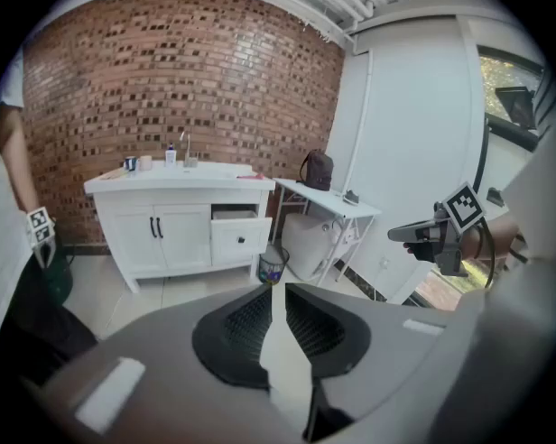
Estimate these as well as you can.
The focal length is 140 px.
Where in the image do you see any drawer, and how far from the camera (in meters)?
(238,235), 0.645 m
